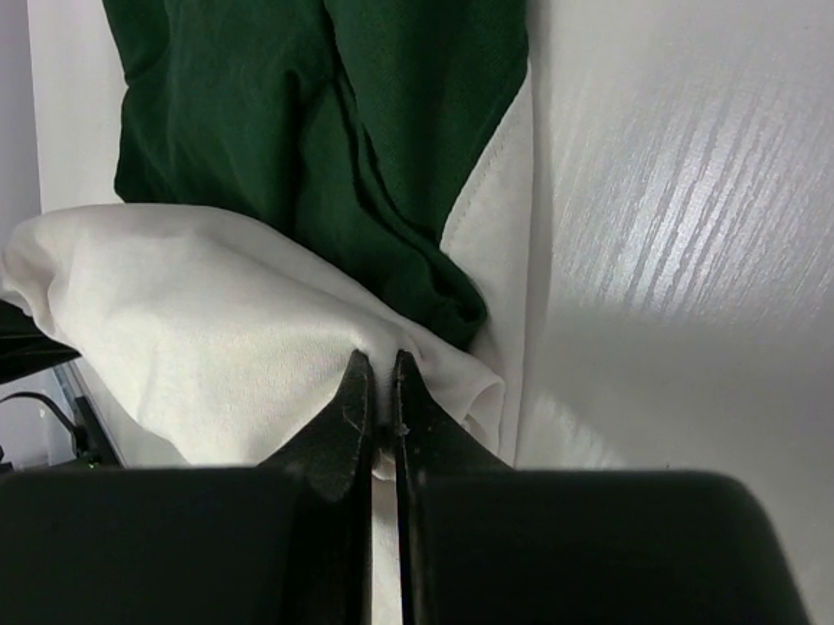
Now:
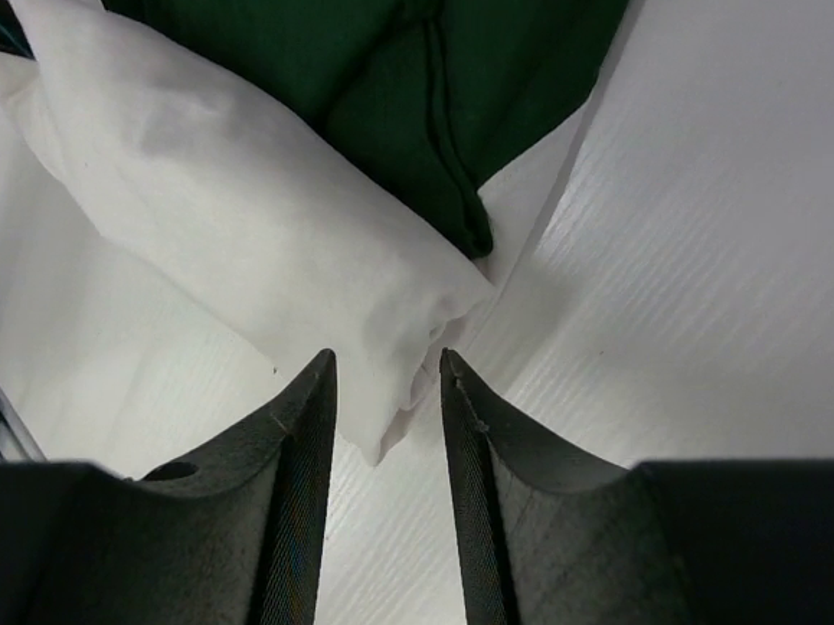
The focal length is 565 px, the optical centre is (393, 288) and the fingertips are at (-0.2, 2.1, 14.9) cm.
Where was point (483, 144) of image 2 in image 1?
[424, 191]
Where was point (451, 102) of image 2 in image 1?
[376, 155]
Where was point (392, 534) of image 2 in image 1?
out of view
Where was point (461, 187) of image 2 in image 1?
[420, 249]
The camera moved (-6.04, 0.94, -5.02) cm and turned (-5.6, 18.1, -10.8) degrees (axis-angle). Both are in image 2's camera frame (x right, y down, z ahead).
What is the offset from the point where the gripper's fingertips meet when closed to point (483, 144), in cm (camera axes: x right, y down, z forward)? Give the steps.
Same point in image 1: (424, 191)
Lens distortion: small
Without the rotation = (424, 191) rotated by (5.6, -18.1, 10.8) degrees = (266, 120)
Shift in x = 266 - 483 = -217 px
Pixels from centre = 266 - 393 = -127 px
Depth = (focal length * move right - pixels from centre * move ahead) / shift = (565 * (-6.04) - (-127) * (-5.02)) / (-217) = (-3412.6 - 637.54) / (-217) = -4050.14 / (-217) = 18.7 cm
Right of the camera = (x - centre x) * depth / focal length = (483 - 393) * 18.7 / 565 = 3.0 cm
Down from the camera = (y - centre y) * depth / focal length = (144 - 288) * 18.7 / 565 = -4.8 cm
From the fingertips = (right, down, depth) - fingertips = (3.0, -4.8, 18.7) - (-0.2, 2.1, 14.9) = (3.2, -6.9, 3.8) cm
Between the fingers? no
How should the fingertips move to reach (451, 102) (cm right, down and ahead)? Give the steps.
Same point in image 1: (376, 155)
Lens distortion: small
Without the rotation = (376, 155) rotated by (5.6, -18.1, 10.8) degrees = (221, 67)
Shift in x = 221 - 451 = -230 px
Pixels from centre = 221 - 393 = -172 px
Depth = (focal length * move right - pixels from centre * move ahead) / shift = (565 * (-6.04) - (-172) * (-5.02)) / (-230) = (-3412.6 - 863.44) / (-230) = -4276.04 / (-230) = 18.6 cm
Right of the camera = (x - centre x) * depth / focal length = (451 - 393) * 18.6 / 565 = 1.9 cm
Down from the camera = (y - centre y) * depth / focal length = (102 - 288) * 18.6 / 565 = -6.1 cm
From the fingertips = (right, down, depth) - fingertips = (1.9, -6.1, 18.6) - (-0.2, 2.1, 14.9) = (2.1, -8.2, 3.7) cm
Between the fingers? no
